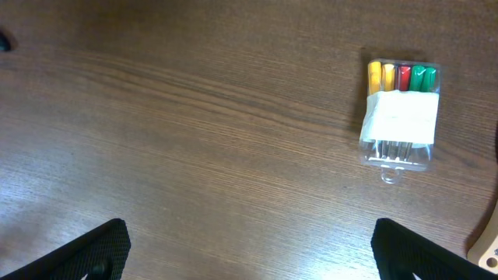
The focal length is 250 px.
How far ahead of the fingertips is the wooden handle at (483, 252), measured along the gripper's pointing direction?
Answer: 12 cm
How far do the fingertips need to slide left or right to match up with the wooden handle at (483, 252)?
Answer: 25 cm right
